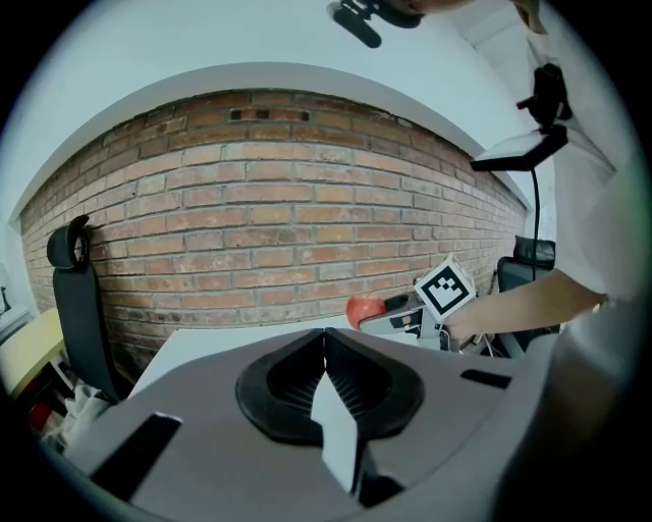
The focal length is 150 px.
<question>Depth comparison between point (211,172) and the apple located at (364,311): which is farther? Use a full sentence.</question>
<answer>When point (211,172) and the apple located at (364,311) are compared by camera distance, the farther is point (211,172).</answer>
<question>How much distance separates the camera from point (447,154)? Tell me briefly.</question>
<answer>Point (447,154) lies at roughly 19.5 inches from the camera.</answer>
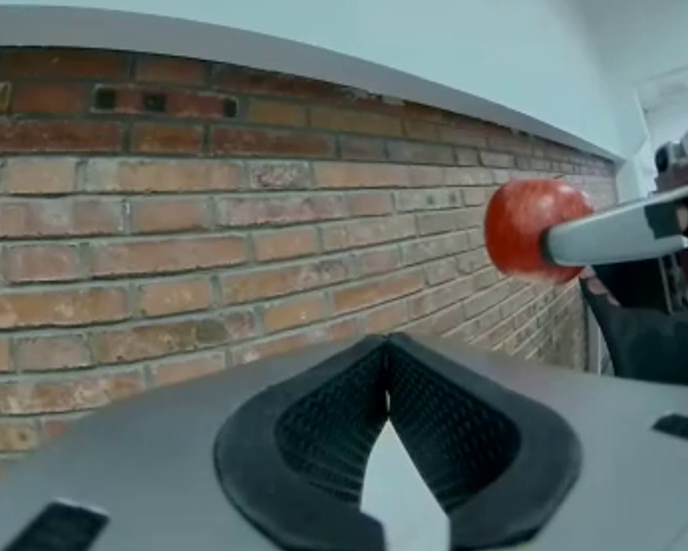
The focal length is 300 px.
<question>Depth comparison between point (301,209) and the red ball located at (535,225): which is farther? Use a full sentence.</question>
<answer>When point (301,209) and the red ball located at (535,225) are compared by camera distance, the farther is point (301,209).</answer>
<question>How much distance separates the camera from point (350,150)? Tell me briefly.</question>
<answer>Point (350,150) lies at roughly 21.7 inches from the camera.</answer>
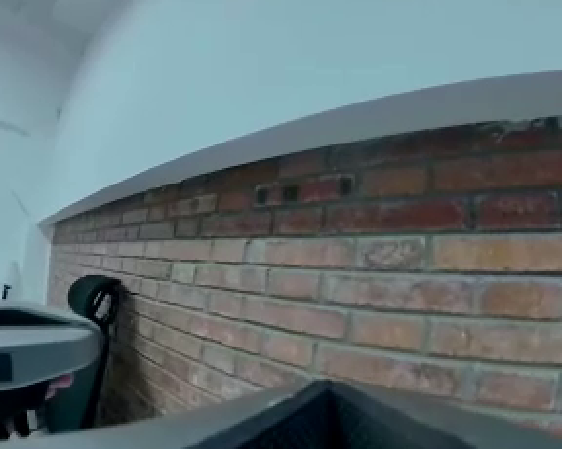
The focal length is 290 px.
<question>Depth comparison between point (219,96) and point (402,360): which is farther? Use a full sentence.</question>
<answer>When point (219,96) and point (402,360) are compared by camera distance, the farther is point (219,96).</answer>
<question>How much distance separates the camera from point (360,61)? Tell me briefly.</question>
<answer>Point (360,61) lies at roughly 13.7 inches from the camera.</answer>
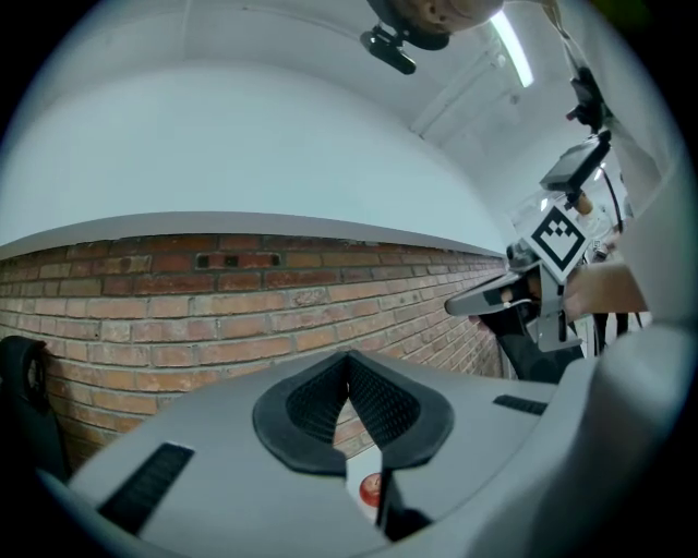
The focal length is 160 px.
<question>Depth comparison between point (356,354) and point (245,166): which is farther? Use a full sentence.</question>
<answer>When point (356,354) and point (245,166) are compared by camera distance, the farther is point (245,166).</answer>
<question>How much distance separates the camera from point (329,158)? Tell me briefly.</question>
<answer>Point (329,158) lies at roughly 18.9 inches from the camera.</answer>
